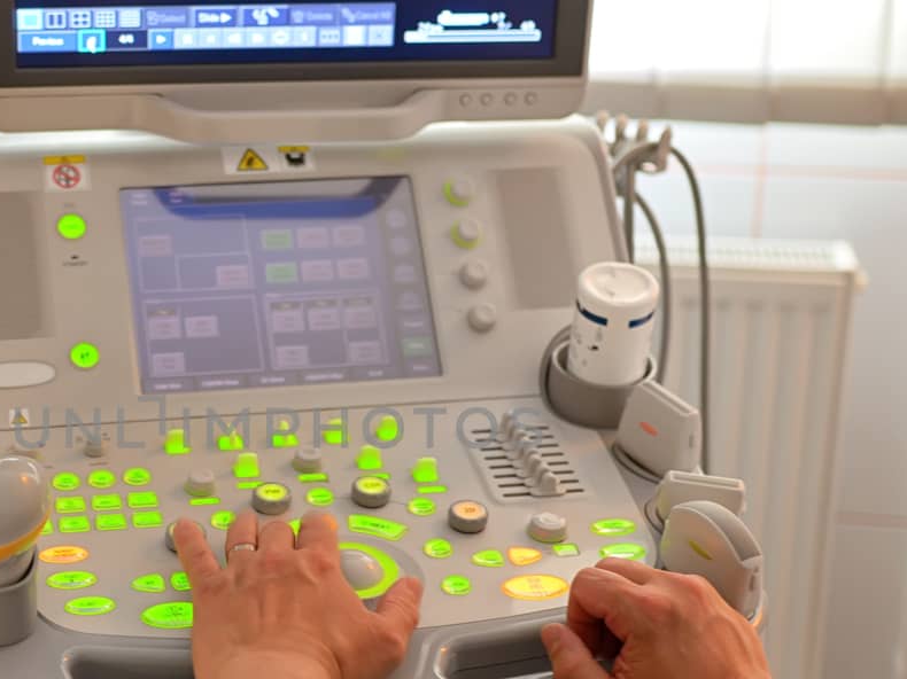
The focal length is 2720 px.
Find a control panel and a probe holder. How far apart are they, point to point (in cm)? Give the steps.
Control panel: at (287, 363), depth: about 174.6 cm
Probe holder: at (581, 393), depth: about 173.9 cm
Gap across the image: about 18.9 cm
Depth gap = 174.6 - 173.9 = 0.7 cm
Straight-line distance = sqrt(gap across the image^2 + depth gap^2) = sqrt(18.9^2 + 0.7^2) = 18.9 cm
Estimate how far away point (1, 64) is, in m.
1.734
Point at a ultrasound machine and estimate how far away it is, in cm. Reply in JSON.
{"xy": [242, 335], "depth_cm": 174.7}
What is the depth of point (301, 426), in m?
1.722
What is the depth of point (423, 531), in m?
1.636
